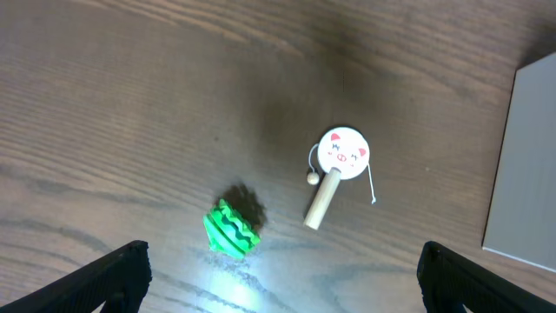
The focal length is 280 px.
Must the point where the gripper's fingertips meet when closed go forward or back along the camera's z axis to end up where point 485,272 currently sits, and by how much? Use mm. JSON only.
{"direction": "back", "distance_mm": 23}

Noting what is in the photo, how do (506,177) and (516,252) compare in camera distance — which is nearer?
(516,252)

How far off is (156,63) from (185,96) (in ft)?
0.156

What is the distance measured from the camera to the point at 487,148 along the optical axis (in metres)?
0.284

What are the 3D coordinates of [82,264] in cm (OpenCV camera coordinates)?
(-19.3, 10.5, 27.3)

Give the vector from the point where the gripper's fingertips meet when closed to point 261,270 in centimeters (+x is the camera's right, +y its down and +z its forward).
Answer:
(-1.8, 7.6, 17.7)

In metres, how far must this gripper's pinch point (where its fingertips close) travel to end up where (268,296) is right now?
0.202

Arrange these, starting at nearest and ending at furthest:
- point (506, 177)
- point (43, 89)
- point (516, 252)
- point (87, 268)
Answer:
1. point (87, 268)
2. point (516, 252)
3. point (506, 177)
4. point (43, 89)

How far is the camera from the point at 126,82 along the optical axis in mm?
291

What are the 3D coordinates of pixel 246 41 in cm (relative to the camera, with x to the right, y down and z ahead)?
(-3.6, -12.1, 29.5)

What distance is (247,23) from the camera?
297mm

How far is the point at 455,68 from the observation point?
0.957 ft

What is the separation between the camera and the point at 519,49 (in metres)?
0.293

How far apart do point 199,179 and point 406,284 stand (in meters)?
0.227

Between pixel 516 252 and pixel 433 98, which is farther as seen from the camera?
pixel 433 98

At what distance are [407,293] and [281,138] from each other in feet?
0.636

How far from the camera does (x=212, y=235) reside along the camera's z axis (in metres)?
0.233

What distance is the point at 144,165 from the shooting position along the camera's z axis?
282mm

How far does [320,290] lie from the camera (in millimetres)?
271

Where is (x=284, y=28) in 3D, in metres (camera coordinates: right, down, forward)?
(0.005, -0.136, 0.296)

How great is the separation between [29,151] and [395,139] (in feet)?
1.222

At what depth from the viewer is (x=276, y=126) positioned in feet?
0.939

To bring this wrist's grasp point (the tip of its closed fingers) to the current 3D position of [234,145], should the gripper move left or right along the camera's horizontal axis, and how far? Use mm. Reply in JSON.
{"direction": "left", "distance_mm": 44}

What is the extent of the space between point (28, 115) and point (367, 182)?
1.160ft

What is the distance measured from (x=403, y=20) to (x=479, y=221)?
22.0 cm

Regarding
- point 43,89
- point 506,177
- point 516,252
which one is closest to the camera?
point 516,252
